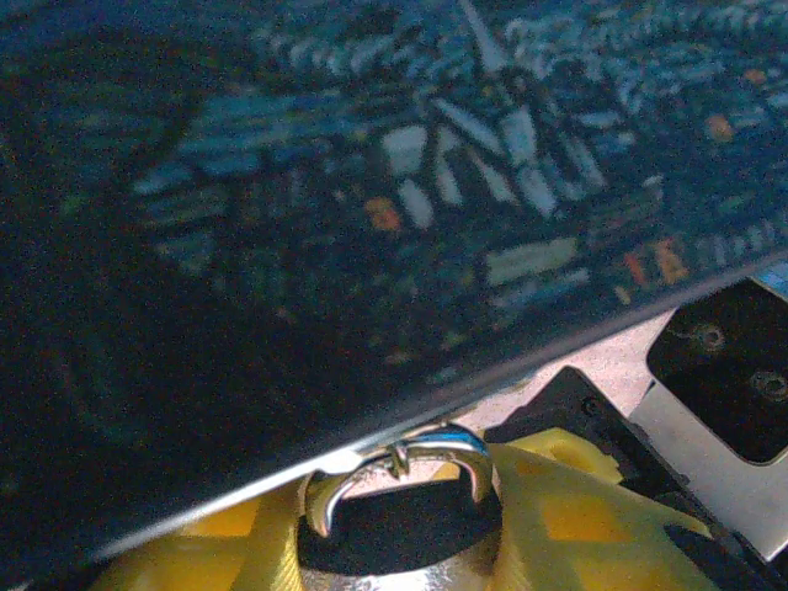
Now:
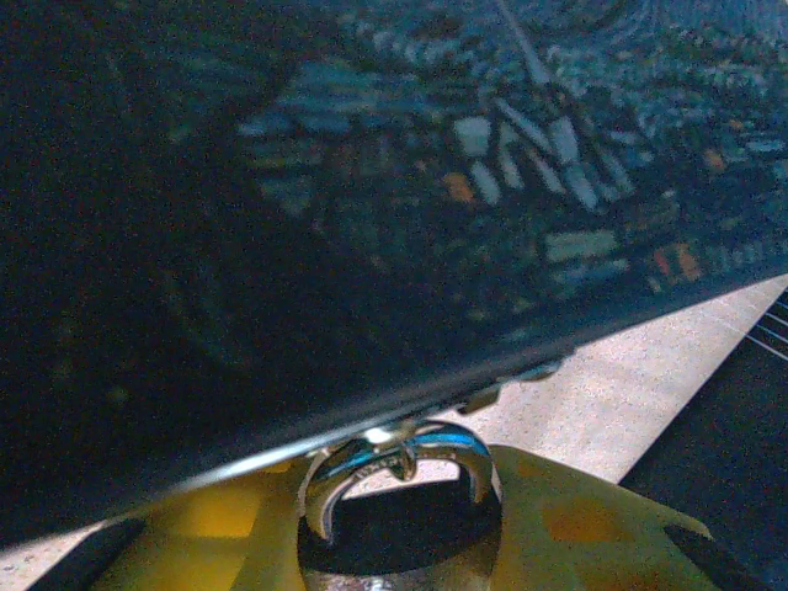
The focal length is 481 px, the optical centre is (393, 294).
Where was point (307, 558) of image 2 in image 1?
on the gripper
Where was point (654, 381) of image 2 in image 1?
[620, 351]
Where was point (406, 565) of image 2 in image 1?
moved
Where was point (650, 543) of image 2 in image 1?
on the gripper
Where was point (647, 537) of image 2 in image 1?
on the gripper
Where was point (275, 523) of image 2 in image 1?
on the gripper
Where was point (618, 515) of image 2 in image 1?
on the gripper
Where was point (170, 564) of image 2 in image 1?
on the gripper
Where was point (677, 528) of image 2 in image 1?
on the gripper
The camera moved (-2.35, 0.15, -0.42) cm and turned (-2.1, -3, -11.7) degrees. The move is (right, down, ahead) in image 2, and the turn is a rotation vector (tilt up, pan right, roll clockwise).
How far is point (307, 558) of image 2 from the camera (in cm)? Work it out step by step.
Match in image 1: it moves with the camera, so can't triangulate
Depth ≈ 7.1 cm
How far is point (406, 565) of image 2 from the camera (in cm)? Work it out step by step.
Match in image 1: it moved, so can't triangulate
Depth ≈ 7.3 cm
